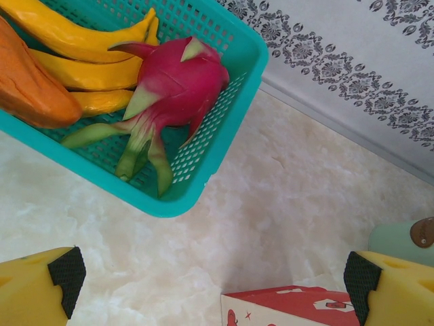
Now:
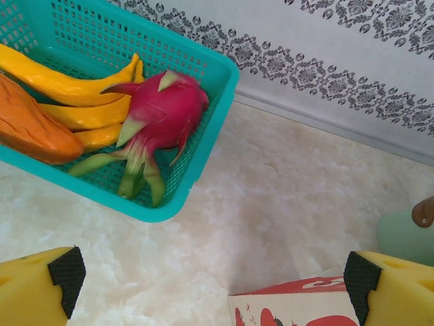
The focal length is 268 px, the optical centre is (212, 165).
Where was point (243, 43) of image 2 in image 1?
[273, 20]
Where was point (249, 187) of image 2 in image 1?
[254, 180]
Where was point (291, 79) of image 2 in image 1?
[314, 70]
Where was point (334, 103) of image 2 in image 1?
[350, 103]
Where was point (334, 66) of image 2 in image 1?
[363, 65]
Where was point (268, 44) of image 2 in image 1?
[301, 27]
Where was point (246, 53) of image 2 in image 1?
[273, 32]
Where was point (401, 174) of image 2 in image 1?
[398, 186]
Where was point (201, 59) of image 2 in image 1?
[228, 30]
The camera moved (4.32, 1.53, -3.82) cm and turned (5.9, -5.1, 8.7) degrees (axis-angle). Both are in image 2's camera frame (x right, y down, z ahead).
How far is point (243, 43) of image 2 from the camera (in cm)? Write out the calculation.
Match in image 1: (273, 20)
Lens distortion: small
With the camera's turn undone = (273, 20) rotated by (-5.9, 5.1, -8.7) degrees = (275, 42)
Disparity in x = 275 − 243 = 32 px
Pixels from centre = 275 − 212 = 63 px
Depth = (focal length × move right − pixels from centre × move ahead) / disparity = (268 × 4.32 − 63 × (-3.82)) / 32 = (1157.76 − (-240.66)) / 32 = 1398.42 / 32 = 43.7 cm
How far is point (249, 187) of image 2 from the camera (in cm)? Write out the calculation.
Match in image 1: (254, 180)
Lens distortion: small
With the camera's turn undone = (254, 180) rotated by (-5.9, 5.1, -8.7) degrees = (283, 200)
Disparity in x = 283 − 249 = 34 px
Pixels from centre = 283 − 212 = 71 px
Depth = (focal length × move right − pixels from centre × move ahead) / disparity = (268 × 4.32 − 71 × (-3.82)) / 34 = (1157.76 − (-271.22)) / 34 = 1428.98 / 34 = 42.0 cm
